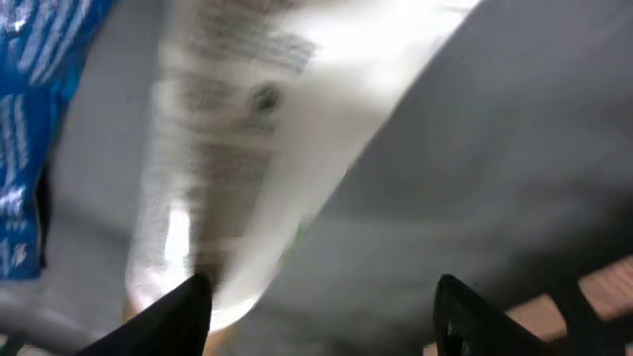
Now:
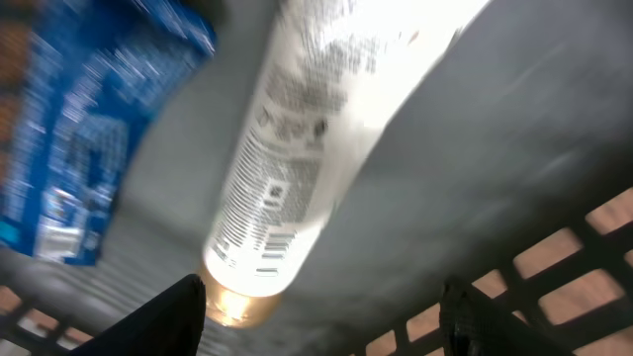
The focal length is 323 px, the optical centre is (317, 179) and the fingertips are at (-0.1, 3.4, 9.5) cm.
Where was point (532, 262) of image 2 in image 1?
[605, 285]
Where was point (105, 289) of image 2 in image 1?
[62, 301]
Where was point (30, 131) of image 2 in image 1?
out of view
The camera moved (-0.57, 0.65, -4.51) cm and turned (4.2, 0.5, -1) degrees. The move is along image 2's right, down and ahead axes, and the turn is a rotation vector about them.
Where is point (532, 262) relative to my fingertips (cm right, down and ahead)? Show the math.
Same point in image 1: (605, 285)
Lens distortion: small
Corrected for the turn = (605, 285) rotated by (-4.2, -0.5, 1) degrees = (606, 316)
Shift in x = 606 - 532 = 74 px
Pixels from centre = 606 - 317 = 289 px
Depth = (focal length * move right - pixels from centre * move ahead) / shift = (323 * (-0.57) - 289 * (-4.51)) / 74 = (-184.11 - (-1303.39)) / 74 = 1119.28 / 74 = 15.1 cm
Right of the camera ~ 10.2 cm
Down from the camera ~ 4.0 cm
From the fingertips = (right, down, depth) - fingertips = (10.2, 4.0, 15.1) - (-0.1, 3.4, 9.5) = (10.3, 0.6, 5.6) cm
Would the fingertips close on that exact spot? no
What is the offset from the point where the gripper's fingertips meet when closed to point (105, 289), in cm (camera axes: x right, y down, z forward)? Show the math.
Same point in image 1: (62, 301)
Lens distortion: small
Corrected for the turn = (62, 301) rotated by (-4.2, -0.5, 1) degrees = (47, 325)
Shift in x = 47 - 105 = -58 px
Pixels from centre = 47 - 317 = -270 px
Depth = (focal length * move right - pixels from centre * move ahead) / shift = (323 * (-0.57) - (-270) * (-4.51)) / (-58) = (-184.11 - 1217.7) / (-58) = -1401.81 / (-58) = 24.2 cm
Right of the camera ~ -16.2 cm
Down from the camera ~ 8.3 cm
From the fingertips = (right, down, depth) - fingertips = (-16.2, 8.3, 24.2) - (-0.1, 3.4, 9.5) = (-16.1, 4.9, 14.7) cm
Would the fingertips close on that exact spot? no
